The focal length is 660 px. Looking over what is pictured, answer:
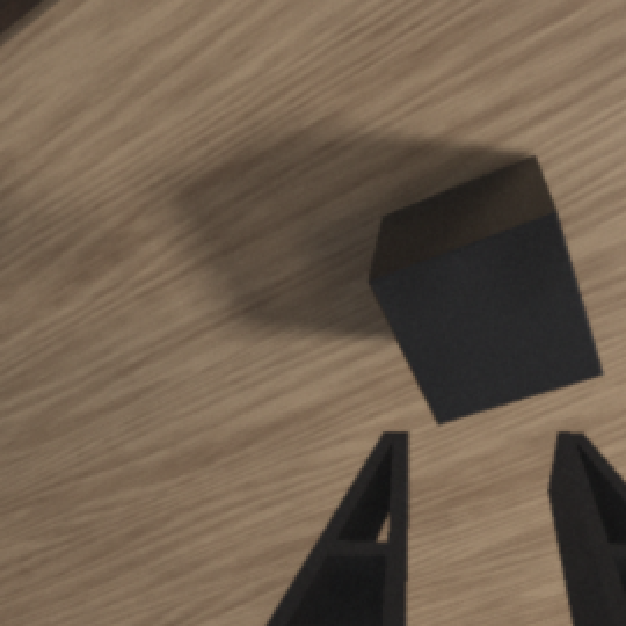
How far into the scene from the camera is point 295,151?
0.161 metres

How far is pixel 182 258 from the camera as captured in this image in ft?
0.588

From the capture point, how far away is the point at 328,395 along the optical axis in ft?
0.628

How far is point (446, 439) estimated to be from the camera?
0.192 meters

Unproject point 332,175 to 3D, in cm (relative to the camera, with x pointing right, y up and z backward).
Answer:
(0.6, 3.1, -16.2)

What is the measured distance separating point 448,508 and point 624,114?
0.125m

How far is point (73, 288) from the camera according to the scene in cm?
18.9

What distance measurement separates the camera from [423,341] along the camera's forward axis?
135 millimetres

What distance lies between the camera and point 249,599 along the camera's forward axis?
0.241m

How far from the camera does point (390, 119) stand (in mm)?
154

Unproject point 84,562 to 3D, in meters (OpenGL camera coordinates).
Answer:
(-0.082, -0.091, -0.244)
